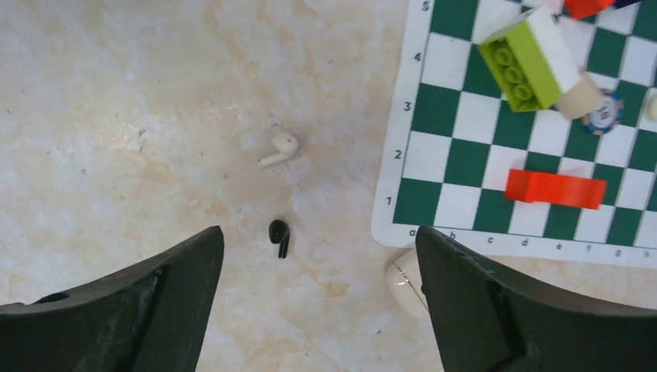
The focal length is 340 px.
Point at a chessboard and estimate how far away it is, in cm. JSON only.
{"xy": [459, 139], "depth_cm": 27.0}
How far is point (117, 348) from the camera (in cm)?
7.3
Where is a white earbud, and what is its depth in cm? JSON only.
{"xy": [286, 143], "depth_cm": 23.3}
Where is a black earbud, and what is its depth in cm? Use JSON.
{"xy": [279, 229], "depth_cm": 24.8}
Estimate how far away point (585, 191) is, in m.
0.280
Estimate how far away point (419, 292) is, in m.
0.260
